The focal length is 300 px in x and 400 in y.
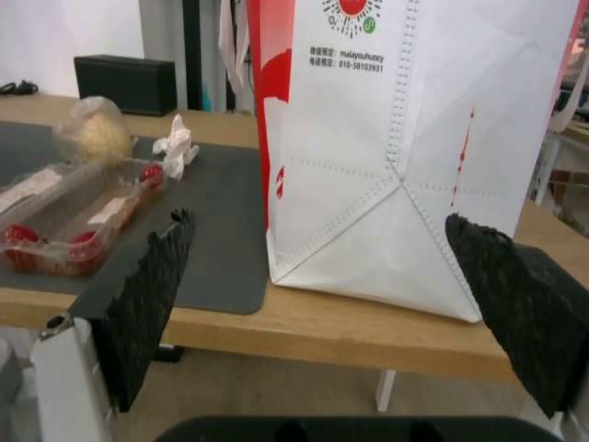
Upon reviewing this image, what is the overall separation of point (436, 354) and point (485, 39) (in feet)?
0.595

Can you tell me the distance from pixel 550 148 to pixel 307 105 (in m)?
1.441

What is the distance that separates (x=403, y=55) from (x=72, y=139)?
0.463 m

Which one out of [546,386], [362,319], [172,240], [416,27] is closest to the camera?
[546,386]

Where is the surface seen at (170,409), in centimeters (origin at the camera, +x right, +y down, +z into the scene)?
(-43.9, 49.2, 104.1)

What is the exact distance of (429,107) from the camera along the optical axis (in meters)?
0.223

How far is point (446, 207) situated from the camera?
9.38 inches

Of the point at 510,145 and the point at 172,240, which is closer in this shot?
the point at 172,240

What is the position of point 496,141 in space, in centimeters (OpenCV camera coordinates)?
(15.1, -4.5, 22.3)

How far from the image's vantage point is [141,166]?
433 millimetres

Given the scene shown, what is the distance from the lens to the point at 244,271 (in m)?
0.310

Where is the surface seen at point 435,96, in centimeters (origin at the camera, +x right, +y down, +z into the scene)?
(10.4, -7.0, 22.0)

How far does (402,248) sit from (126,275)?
217 mm

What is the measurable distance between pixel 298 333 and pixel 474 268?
0.555 ft

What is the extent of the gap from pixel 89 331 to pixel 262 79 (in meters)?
0.214

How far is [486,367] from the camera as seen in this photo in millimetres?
243

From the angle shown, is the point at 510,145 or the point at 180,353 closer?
the point at 510,145

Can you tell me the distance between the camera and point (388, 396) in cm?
109.1

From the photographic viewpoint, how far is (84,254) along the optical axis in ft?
0.930

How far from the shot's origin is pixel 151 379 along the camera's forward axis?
44.25 inches

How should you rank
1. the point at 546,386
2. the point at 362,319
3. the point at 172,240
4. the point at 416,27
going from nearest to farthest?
the point at 546,386, the point at 172,240, the point at 416,27, the point at 362,319

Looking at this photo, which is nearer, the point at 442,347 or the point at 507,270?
the point at 507,270

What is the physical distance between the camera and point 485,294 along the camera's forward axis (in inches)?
3.92
